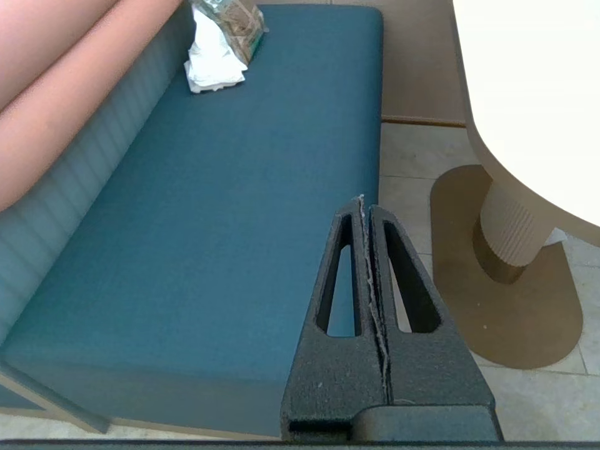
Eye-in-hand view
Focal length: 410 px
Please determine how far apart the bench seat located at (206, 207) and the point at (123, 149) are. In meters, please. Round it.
about 0.27 meters
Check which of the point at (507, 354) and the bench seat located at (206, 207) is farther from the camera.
the point at (507, 354)
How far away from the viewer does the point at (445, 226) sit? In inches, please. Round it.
about 48 inches
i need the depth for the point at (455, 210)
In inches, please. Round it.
about 49 inches
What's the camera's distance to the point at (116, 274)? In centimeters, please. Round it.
about 67 centimeters
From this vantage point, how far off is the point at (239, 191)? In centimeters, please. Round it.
about 78 centimeters
